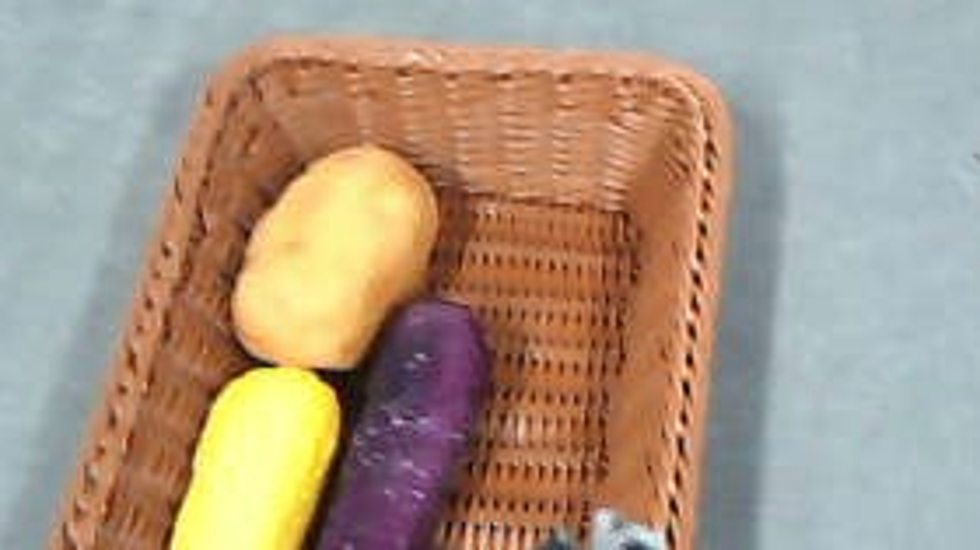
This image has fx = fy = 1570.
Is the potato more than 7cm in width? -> no
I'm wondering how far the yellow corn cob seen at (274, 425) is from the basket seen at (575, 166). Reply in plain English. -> About 15.9cm, straight-line.
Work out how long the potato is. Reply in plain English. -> About 8.7cm, I think.
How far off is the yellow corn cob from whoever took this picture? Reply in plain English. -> Depth: 51.1cm.
